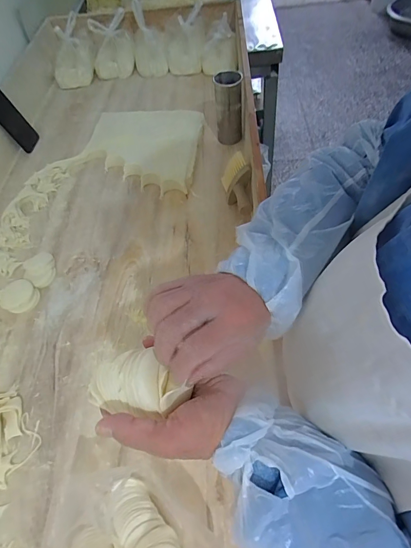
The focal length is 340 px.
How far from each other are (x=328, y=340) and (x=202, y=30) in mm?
1154

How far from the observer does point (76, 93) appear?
1050 millimetres

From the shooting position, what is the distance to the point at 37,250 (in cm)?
72.9

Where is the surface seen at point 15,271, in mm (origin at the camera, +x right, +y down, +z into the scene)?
(-387, -6, 703)

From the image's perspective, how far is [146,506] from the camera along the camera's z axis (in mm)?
439

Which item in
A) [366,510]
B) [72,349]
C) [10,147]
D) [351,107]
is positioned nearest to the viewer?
[366,510]

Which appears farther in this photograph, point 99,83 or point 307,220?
point 99,83

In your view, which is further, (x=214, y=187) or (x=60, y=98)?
(x=60, y=98)

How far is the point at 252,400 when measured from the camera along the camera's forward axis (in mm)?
269

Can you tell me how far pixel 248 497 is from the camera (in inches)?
9.26

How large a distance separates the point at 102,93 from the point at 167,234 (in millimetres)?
643

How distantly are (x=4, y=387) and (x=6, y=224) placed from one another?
0.36m

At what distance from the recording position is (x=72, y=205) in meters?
0.80

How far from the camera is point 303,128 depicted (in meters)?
2.15

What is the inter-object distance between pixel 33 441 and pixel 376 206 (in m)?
0.56

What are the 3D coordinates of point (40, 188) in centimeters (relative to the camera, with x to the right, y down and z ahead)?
(-39.1, -20.4, 81.7)

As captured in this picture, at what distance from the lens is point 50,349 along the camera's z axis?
59.9 cm

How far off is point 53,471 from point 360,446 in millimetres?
442

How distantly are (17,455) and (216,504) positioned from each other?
29.8 centimetres

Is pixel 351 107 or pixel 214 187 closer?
pixel 214 187

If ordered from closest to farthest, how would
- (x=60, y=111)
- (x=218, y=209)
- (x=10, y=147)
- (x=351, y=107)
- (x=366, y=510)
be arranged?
(x=366, y=510) → (x=218, y=209) → (x=10, y=147) → (x=60, y=111) → (x=351, y=107)

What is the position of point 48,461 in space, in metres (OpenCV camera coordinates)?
(-0.229, 0.273, 0.502)

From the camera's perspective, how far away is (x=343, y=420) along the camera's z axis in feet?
0.82
